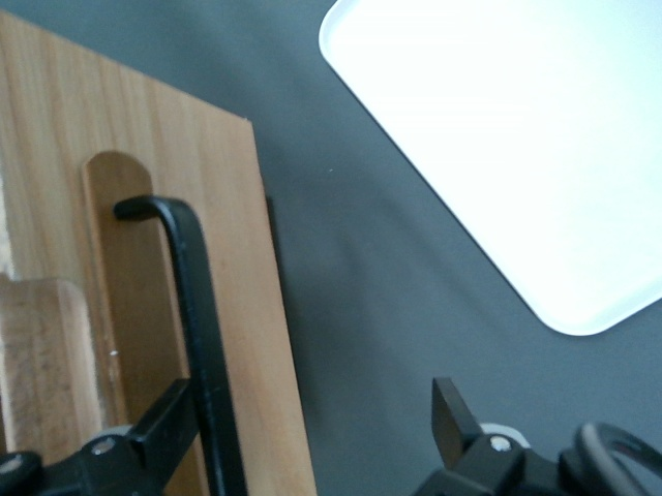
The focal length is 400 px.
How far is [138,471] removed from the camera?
84 mm

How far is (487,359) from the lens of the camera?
0.355m

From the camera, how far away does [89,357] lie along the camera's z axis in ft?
0.457

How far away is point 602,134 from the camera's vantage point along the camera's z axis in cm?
31.3

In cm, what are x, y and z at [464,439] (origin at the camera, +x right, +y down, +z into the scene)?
(3.4, 5.0, 10.3)

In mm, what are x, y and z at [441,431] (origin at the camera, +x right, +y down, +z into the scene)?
(33, 58, 124)

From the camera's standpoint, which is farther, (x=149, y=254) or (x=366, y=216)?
(x=366, y=216)

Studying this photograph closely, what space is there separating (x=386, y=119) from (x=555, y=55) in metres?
0.149

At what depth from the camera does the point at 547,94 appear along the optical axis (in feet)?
1.077

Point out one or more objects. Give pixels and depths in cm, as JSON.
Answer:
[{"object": "handle bar", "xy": [196, 310], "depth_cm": 13.2}]

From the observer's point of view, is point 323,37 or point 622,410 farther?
point 323,37

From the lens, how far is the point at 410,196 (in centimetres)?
38.0

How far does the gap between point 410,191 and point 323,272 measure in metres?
0.122

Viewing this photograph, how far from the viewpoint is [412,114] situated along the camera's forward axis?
375mm

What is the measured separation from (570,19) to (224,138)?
29.3 centimetres

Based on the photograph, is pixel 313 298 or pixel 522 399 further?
pixel 313 298

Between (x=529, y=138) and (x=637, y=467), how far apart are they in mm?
272

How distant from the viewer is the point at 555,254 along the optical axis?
1.081 ft
